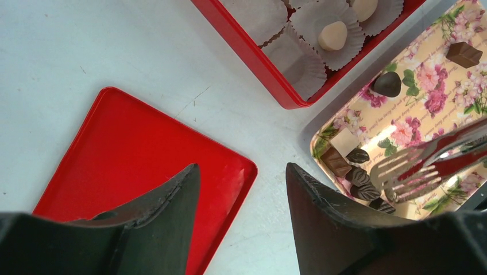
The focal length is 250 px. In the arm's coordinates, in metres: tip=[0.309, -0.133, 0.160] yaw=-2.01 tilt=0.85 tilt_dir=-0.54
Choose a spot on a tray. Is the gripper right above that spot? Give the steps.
Tray: pixel (132, 148)
Where the gripper would land: (229, 147)
Offset right in the image ≈ -0.113 m
Offset up in the image ≈ 0.000 m
Image right, in the arm's axes = (cos(yaw), sin(yaw)) = (cos(-2.01), sin(-2.01)) = (-0.425, -0.905)
Image up, in the arm's axes = (-sin(yaw), cos(yaw)) = (0.905, -0.425)
Move = offset right · image right + offset up · image up = -0.113 · (-0.425, -0.905) + 0.000 · (0.905, -0.425) = (0.048, 0.102) m
Goal = tip + move = (0.309, -0.133) + (0.048, 0.102) = (0.357, -0.031) m
Distance to move = √(0.048² + 0.102²) = 0.113 m
Lined up (within 0.02 m)? 0.113 ≥ 0.02, so no
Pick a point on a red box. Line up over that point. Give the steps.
Red box: pixel (246, 52)
Where the gripper would land: (229, 147)
Offset right in the image ≈ 0.016 m
Offset up in the image ≈ 0.105 m
Image right, in the arm's axes = (cos(yaw), sin(yaw)) = (cos(-2.01), sin(-2.01)) = (-0.425, -0.905)
Image up, in the arm's axes = (-sin(yaw), cos(yaw)) = (0.905, -0.425)
Move = offset right · image right + offset up · image up = 0.016 · (-0.425, -0.905) + 0.105 · (0.905, -0.425) = (0.088, -0.059) m
Goal = tip + move = (0.309, -0.133) + (0.088, -0.059) = (0.397, -0.192) m
Distance to move = √(0.088² + (-0.059)²) = 0.106 m
Lined up already (within 0.02 m)? 0.106 ≥ 0.02, so no
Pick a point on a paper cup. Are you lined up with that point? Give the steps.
Paper cup: pixel (325, 11)
Where the gripper would land: (229, 147)
Offset right in the image ≈ 0.111 m
Offset up in the image ≈ 0.161 m
Image right, in the arm's axes = (cos(yaw), sin(yaw)) = (cos(-2.01), sin(-2.01)) = (-0.425, -0.905)
Image up, in the arm's axes = (-sin(yaw), cos(yaw)) = (0.905, -0.425)
Move = offset right · image right + offset up · image up = 0.111 · (-0.425, -0.905) + 0.161 · (0.905, -0.425) = (0.099, -0.169) m
Goal = tip + move = (0.309, -0.133) + (0.099, -0.169) = (0.408, -0.302) m
Distance to move = √(0.099² + (-0.169)²) = 0.196 m
Lined up (within 0.02 m)? 0.196 ≥ 0.02, so no
